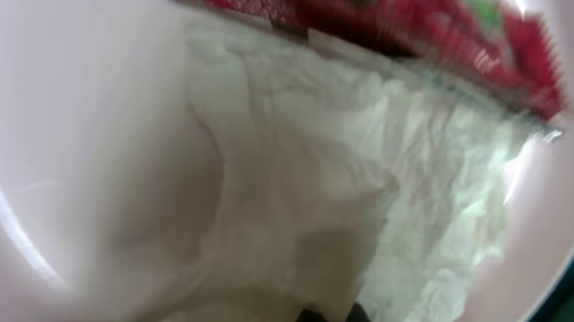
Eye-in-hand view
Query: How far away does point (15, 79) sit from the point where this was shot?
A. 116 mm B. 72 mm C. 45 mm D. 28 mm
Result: A.
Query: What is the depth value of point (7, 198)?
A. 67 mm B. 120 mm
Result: B.
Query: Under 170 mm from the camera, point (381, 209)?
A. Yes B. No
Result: A.
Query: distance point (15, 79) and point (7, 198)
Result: 31 mm
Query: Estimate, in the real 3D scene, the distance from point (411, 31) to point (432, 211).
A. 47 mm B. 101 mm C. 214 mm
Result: A.
